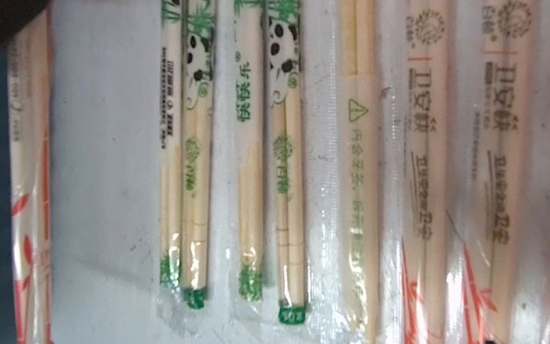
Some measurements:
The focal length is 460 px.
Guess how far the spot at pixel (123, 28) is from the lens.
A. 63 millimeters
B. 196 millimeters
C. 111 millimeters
B.
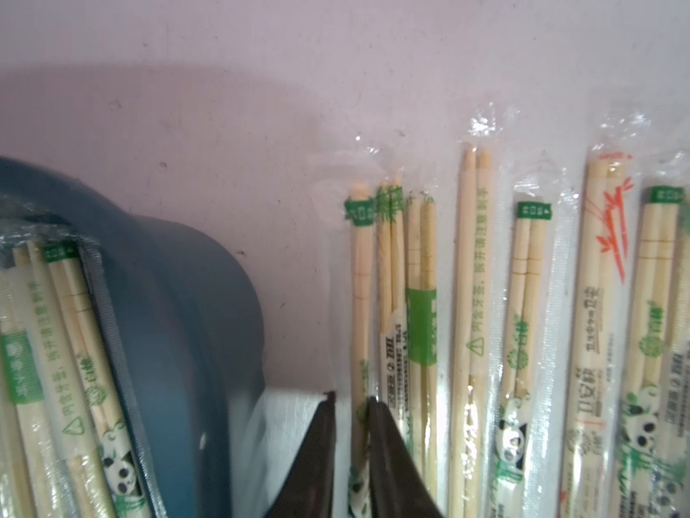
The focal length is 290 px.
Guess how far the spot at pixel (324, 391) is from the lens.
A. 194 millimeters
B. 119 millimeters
B.
